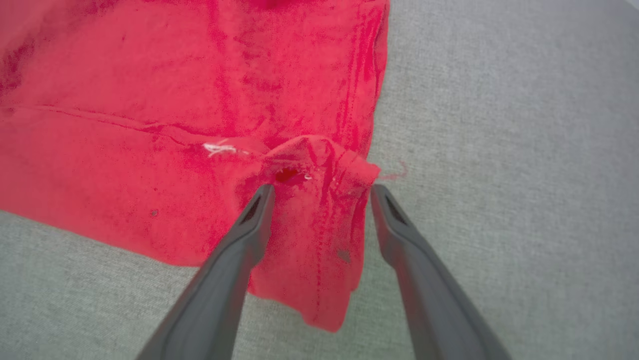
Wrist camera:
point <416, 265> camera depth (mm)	71
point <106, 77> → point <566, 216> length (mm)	299
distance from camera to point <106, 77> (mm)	150
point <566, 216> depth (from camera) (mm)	144
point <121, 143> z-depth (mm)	136
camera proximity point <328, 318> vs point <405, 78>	point <328, 318>
